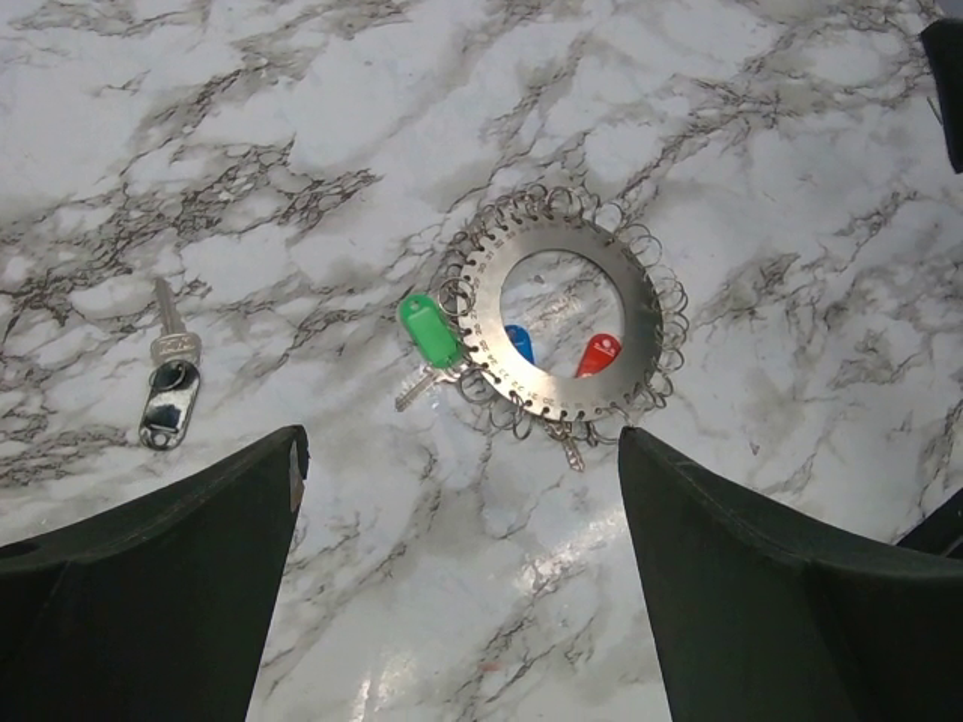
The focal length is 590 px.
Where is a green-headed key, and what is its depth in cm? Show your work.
Position in the image: (423, 319)
Opposite edges: (408, 296), (452, 364)
Apparent span = sqrt((452 - 408)^2 + (364 - 296)^2) = 81 px
Actual span ≈ 4.9 cm
Depth = focal length * actual span / apparent span = 590 * 4.9 / 81 = 35.7 cm
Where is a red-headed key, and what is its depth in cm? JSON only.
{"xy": [604, 346], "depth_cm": 37.9}
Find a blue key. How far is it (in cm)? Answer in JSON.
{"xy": [519, 337], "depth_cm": 36.2}
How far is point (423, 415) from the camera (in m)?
0.344
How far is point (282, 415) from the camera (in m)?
0.325
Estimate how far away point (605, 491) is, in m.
0.361
